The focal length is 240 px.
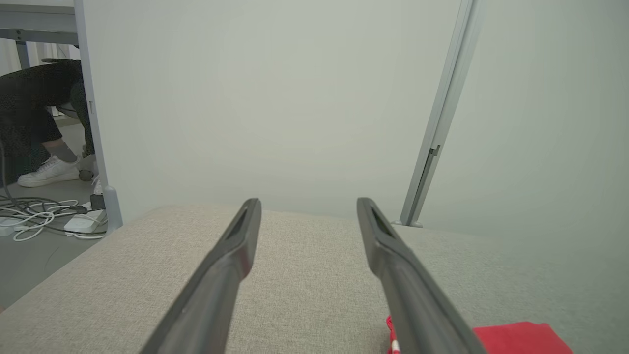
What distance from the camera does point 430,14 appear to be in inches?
23.50

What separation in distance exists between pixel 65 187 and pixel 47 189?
0.254 feet

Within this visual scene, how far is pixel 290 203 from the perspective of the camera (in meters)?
0.787

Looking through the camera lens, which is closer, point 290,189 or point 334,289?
point 334,289

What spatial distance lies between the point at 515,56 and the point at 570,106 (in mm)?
235

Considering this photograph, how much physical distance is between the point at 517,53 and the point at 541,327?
0.719 meters

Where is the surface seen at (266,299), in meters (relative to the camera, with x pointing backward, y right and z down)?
(-0.269, -0.055, 0.126)

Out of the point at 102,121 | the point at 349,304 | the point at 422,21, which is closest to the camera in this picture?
the point at 349,304

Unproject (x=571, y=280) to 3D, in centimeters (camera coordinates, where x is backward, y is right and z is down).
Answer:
(-37.6, 42.4, 15.3)

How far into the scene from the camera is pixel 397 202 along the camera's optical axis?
787mm

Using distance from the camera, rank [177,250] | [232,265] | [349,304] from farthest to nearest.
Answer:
[177,250]
[349,304]
[232,265]

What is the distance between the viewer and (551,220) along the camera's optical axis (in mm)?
797

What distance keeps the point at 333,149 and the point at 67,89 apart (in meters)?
1.359

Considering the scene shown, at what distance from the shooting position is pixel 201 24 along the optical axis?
0.606 meters

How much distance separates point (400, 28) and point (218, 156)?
0.616 metres

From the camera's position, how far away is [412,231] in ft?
1.577

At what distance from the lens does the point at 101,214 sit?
1054 millimetres

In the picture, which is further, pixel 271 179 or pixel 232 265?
pixel 271 179

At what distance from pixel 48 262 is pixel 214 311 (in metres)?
1.206

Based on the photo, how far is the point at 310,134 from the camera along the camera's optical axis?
70.7cm

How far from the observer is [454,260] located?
38.4 centimetres

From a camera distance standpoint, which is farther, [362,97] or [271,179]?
[271,179]

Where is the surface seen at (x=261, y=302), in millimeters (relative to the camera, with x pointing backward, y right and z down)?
(-265, -60, 127)
